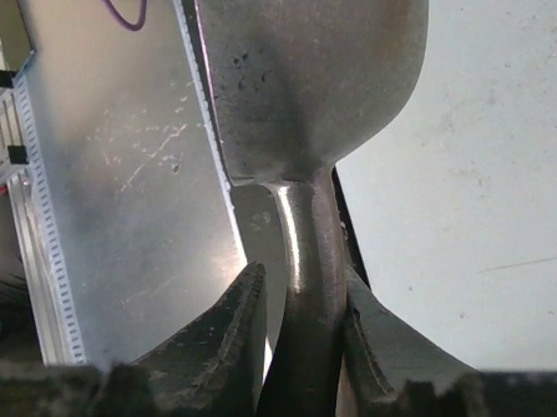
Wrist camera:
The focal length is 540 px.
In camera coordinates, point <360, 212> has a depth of 0.45 m.
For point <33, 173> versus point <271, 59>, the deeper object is point <33, 173>.
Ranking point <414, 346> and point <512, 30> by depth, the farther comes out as point <512, 30>.
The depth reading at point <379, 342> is 0.09 m.
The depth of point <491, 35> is 0.37 m.
